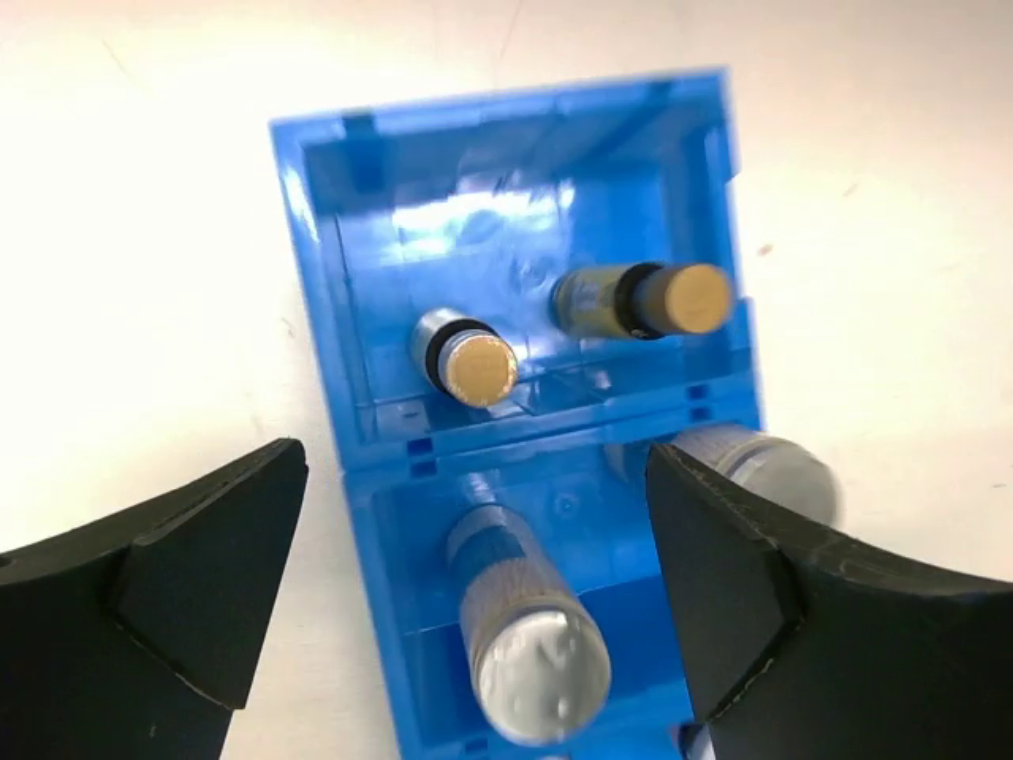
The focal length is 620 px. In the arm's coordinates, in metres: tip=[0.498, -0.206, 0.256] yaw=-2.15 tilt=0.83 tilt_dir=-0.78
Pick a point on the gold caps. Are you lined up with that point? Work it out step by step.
Gold caps: at (480, 368)
Going straight down, the gripper lands at: (409, 385)
Gap right in the image: about 0.017 m
Gap up in the image: about 0.017 m
Image right, in the arm's axes = (cos(yaw), sin(yaw)) = (cos(-2.15), sin(-2.15)) = (-0.547, -0.837)
Image up, in the arm's axes = (-sin(yaw), cos(yaw)) = (0.837, -0.547)
Move = gap right * image right + gap up * image up = 0.017 * (-0.547, -0.837) + 0.017 * (0.837, -0.547) = (0.005, -0.024) m
Target = tip + move = (0.498, -0.206) + (0.005, -0.024) = (0.503, -0.230) m
Distance to move = sqrt(0.005^2 + (-0.024)^2) = 0.025 m
Lined up (within 0.02 m)? 0.025 >= 0.02, so no
